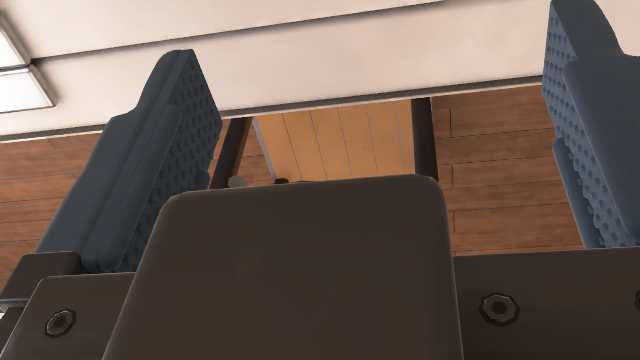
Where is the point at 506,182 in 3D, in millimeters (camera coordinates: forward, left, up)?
(2057, -705, -9)

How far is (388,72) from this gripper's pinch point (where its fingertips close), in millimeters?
563

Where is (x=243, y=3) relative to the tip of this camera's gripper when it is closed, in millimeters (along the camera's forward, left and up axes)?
(497, 105, 180)

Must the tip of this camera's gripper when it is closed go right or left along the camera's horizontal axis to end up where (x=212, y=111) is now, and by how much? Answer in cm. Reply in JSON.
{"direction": "left", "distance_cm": 4.6}

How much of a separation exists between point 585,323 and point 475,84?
0.682 metres

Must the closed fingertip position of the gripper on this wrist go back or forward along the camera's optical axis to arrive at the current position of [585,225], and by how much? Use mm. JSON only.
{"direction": "back", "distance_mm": 41}

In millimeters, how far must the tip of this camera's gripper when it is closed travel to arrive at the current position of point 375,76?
566

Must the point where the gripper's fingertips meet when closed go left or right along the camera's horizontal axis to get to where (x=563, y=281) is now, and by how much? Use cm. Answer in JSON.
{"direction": "right", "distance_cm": 1.7}

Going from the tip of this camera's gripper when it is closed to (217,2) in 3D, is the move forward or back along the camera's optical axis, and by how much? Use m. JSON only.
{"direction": "forward", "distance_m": 0.498}

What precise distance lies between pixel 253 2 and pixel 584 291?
0.635 metres

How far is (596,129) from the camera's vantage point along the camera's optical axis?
0.101m

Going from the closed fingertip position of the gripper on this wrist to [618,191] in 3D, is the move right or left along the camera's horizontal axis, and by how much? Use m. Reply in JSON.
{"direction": "right", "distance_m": 0.036}

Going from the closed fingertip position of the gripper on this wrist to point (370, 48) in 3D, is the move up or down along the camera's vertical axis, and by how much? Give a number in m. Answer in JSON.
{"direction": "up", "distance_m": 0.133}

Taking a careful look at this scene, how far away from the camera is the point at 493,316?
0.217ft

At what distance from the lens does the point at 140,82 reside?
0.746 m

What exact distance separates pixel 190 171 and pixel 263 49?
22.58 inches

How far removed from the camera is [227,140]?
57.89 inches

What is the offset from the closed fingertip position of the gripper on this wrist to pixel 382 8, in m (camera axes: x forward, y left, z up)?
(0.492, -0.061, 0.172)

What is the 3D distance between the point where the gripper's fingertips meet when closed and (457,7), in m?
0.529

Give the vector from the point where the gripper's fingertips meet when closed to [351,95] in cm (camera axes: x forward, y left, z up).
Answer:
(58.1, -2.9, 8.3)
